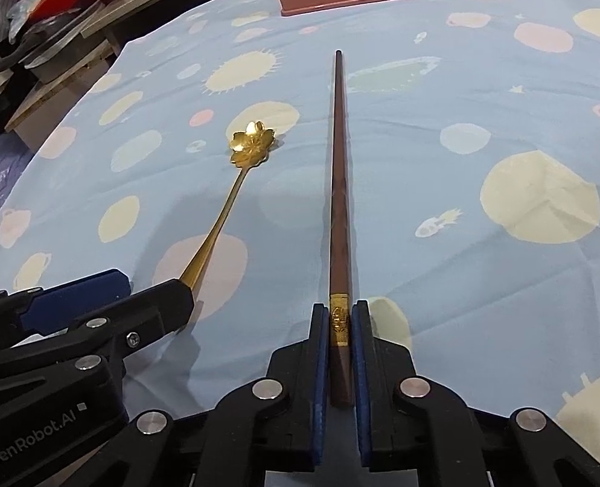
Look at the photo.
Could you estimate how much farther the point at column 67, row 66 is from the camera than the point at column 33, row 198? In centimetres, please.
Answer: 42.3 cm.
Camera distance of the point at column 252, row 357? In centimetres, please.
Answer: 13.2 cm.
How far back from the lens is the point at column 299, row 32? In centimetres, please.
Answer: 30.2 cm.
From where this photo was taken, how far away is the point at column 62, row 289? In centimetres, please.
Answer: 14.1 cm.
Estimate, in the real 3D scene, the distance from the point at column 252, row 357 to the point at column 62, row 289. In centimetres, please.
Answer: 9.1 cm.
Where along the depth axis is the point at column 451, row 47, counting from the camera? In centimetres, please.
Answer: 21.9 cm.
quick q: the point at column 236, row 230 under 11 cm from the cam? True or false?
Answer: False.
